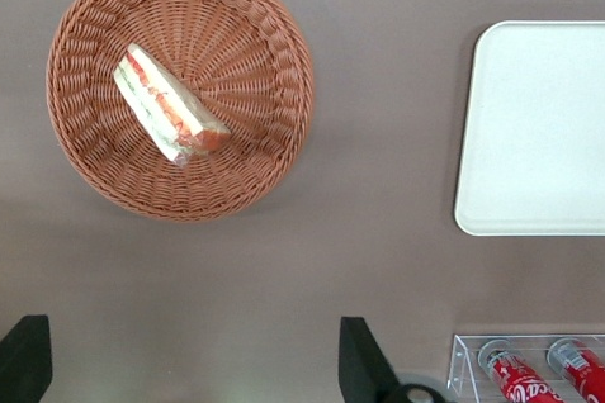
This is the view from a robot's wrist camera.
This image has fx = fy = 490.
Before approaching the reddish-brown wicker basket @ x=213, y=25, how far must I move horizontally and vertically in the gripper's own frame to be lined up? In the end effector's frame, pointing the fingers straight at the reddish-brown wicker basket @ x=213, y=25 calls for a shift of 0.4 inches to the left and 5.6 inches up.
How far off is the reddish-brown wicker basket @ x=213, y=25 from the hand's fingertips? The separation between the fingertips and the reddish-brown wicker basket measures 17.5 inches.
